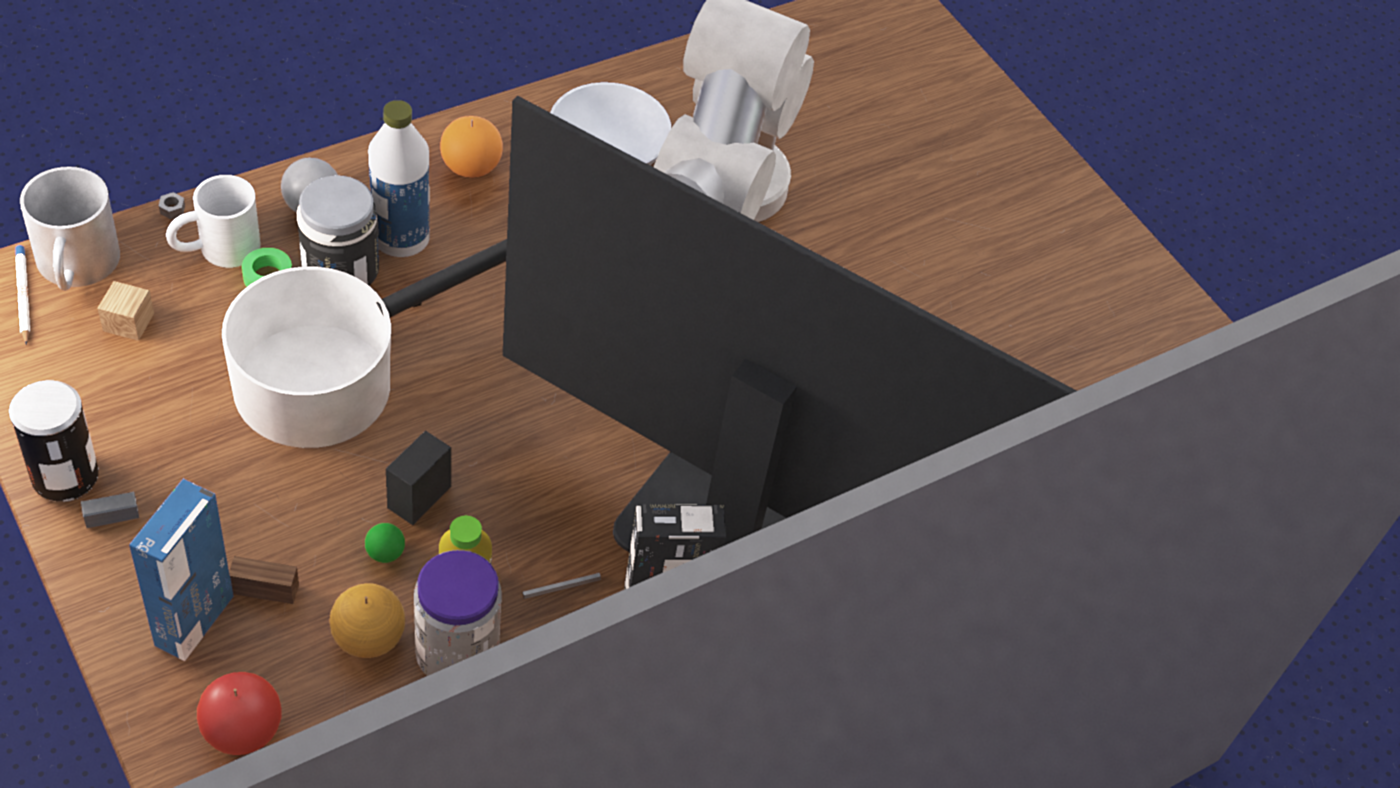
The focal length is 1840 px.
Looking through the camera, pixel (896, 350) is about 158 cm away.
Looking through the camera, the box at (182, 569) is about 167 cm away.
Looking through the camera, the jar at (455, 609) is about 168 cm away.
Looking through the camera, the can at (54, 440) is about 177 cm away.
Looking through the camera, pixel (298, 352) is about 199 cm away.
Looking through the camera, pixel (152, 479) is about 188 cm away.
